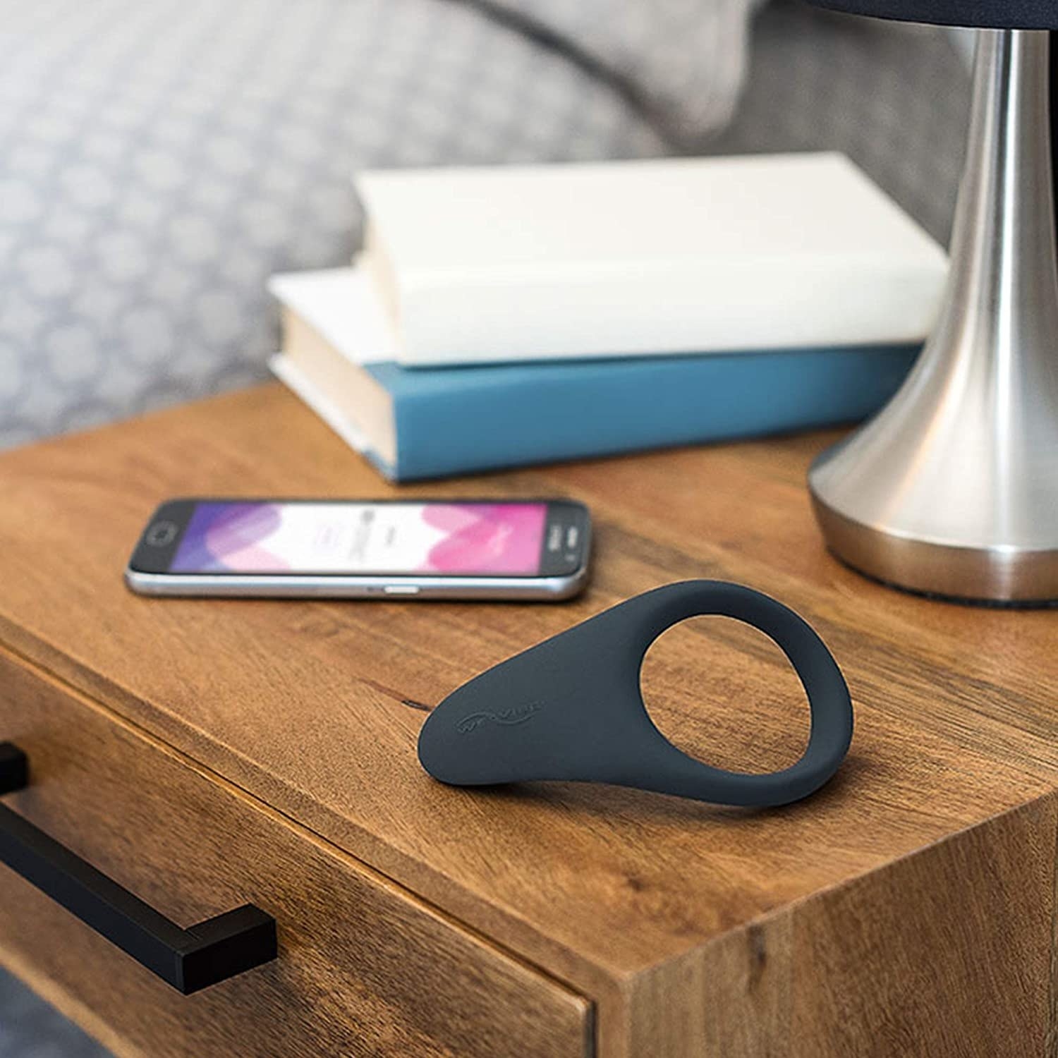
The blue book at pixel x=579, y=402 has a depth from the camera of eighty-one centimetres.
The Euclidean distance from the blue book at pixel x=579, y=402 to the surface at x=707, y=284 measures six centimetres.
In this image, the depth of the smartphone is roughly seventy-three centimetres.
